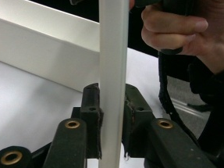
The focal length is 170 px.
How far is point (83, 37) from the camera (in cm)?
33.2
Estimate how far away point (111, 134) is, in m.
0.084
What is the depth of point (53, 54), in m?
0.266
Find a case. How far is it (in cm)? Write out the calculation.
Pixel: (113, 88)
Edge pixels: (100, 91), (124, 91)
Size in the image = 124 − 100 = 24 px
Physical size ≈ 1.1 cm
Distance from the camera = focal length × physical size ÷ size in the image = 170 × 1.1 ÷ 24 = 7.8 cm
